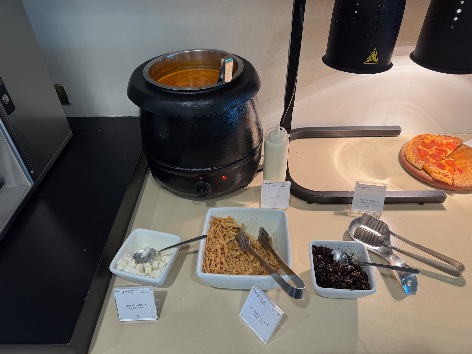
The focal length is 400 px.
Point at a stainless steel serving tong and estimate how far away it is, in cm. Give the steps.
Position in the image: (384, 232)
Edges: (359, 222), (463, 271)
Apparent size = √((463 − 359)² + (271 − 222)²) = 115 px
Actual size ≈ 26.0 cm
Distance from the camera = focal length × actual size ÷ apparent size = 400 × 26.0 ÷ 115 = 90.4 cm
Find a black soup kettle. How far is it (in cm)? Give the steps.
Position in the image: (199, 120)
Edges: (178, 52), (221, 192)
Apparent size = √((221 − 178)² + (192 − 52)²) = 146 px
Actual size ≈ 32.3 cm
Distance from the camera = focal length × actual size ÷ apparent size = 400 × 32.3 ÷ 146 = 88.5 cm
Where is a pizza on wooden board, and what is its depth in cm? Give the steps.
Position in the image: (434, 155)
Edges: (410, 141), (461, 172)
Apparent size = √((461 − 410)² + (172 − 141)²) = 60 px
Actual size ≈ 16.5 cm
Distance from the camera = focal length × actual size ÷ apparent size = 400 × 16.5 ÷ 60 = 110.0 cm
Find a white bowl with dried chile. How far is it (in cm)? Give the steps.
Position in the image: (339, 273)
Edges: (309, 250), (374, 291)
Apparent size = √((374 − 309)² + (291 − 250)²) = 77 px
Actual size ≈ 15.7 cm
Distance from the camera = focal length × actual size ÷ apparent size = 400 × 15.7 ÷ 77 = 81.6 cm
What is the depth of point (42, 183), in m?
0.983
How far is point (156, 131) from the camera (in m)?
0.857
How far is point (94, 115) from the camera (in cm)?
122.3
